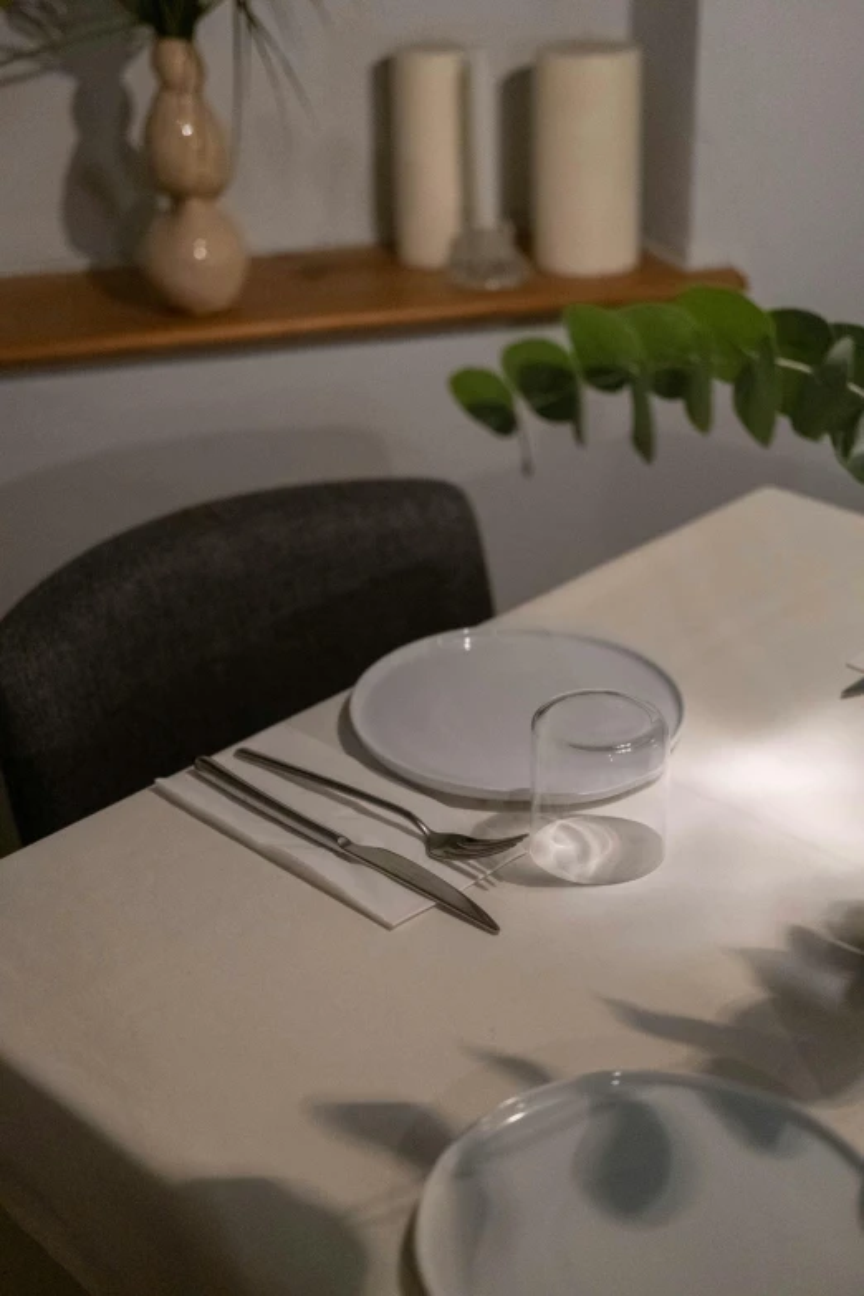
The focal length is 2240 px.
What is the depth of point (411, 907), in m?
1.170
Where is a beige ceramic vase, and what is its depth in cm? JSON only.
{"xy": [191, 189], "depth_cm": 186.1}
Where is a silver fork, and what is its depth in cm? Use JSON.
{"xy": [429, 836], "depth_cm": 122.4}
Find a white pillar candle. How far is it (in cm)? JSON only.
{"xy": [588, 158], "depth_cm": 200.4}
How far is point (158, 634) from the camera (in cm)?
149.2
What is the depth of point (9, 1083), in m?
1.086
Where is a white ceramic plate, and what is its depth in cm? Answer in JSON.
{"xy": [487, 702], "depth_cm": 136.6}
